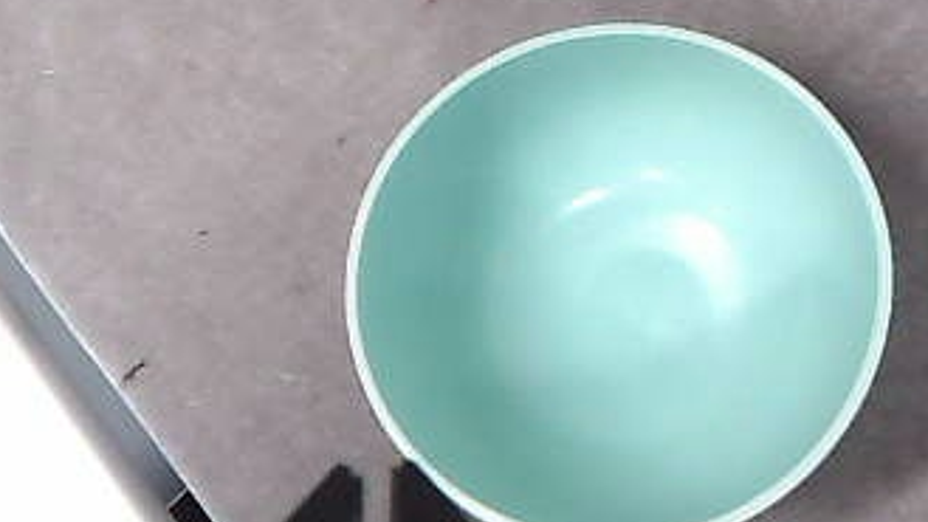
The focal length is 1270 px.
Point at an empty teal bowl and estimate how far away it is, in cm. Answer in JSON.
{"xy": [621, 286], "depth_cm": 32.8}
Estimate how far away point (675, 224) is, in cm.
32.5
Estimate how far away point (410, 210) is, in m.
0.306
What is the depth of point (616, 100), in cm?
31.3
